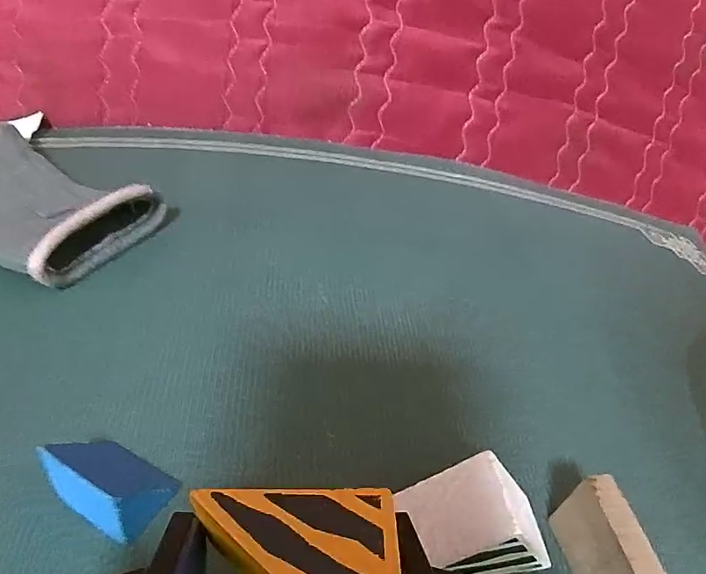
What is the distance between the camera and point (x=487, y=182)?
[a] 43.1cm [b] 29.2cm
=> [a]
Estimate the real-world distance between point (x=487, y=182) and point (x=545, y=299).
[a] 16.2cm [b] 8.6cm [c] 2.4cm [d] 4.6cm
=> [a]
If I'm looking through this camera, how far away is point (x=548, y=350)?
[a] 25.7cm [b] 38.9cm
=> [a]
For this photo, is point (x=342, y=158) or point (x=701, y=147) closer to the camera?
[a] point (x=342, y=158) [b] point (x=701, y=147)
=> [a]
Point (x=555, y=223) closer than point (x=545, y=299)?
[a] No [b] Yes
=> [a]
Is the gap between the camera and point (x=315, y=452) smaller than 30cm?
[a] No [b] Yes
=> [b]
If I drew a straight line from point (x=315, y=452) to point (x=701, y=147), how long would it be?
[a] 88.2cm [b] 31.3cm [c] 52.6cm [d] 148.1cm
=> [c]
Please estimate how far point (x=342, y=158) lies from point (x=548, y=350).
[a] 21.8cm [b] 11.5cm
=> [a]
